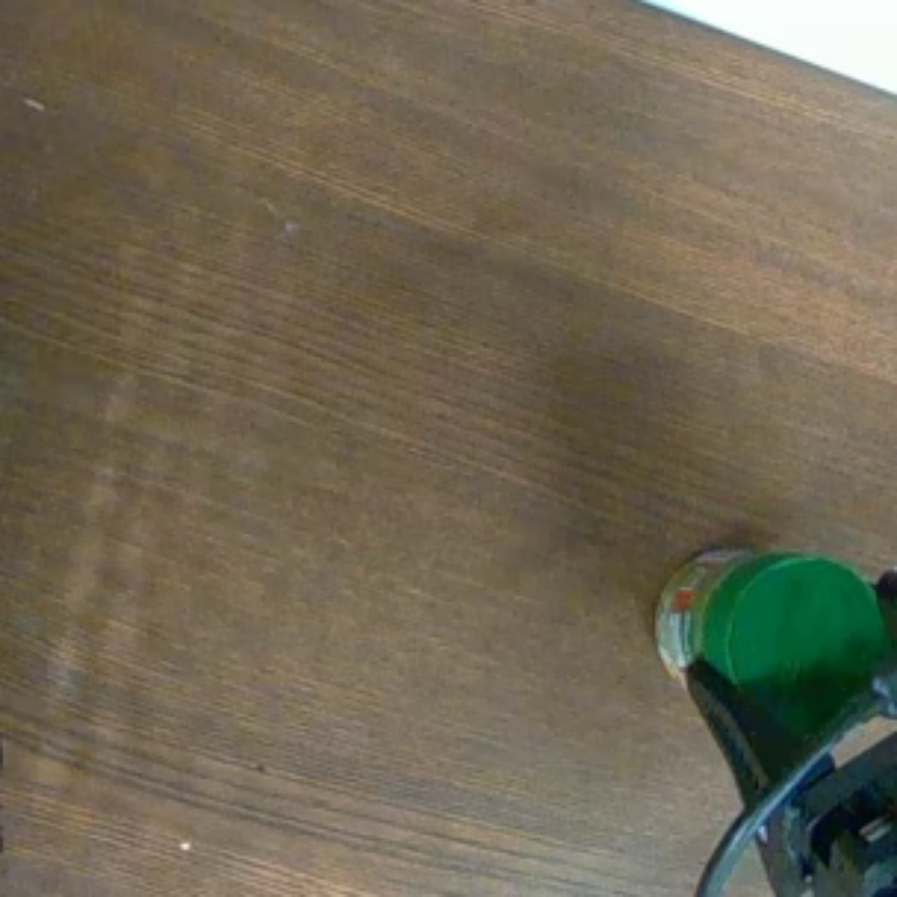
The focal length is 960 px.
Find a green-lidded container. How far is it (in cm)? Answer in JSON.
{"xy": [771, 615], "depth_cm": 34.7}
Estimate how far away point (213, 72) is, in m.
0.440
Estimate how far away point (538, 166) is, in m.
0.454
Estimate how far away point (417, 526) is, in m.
0.418
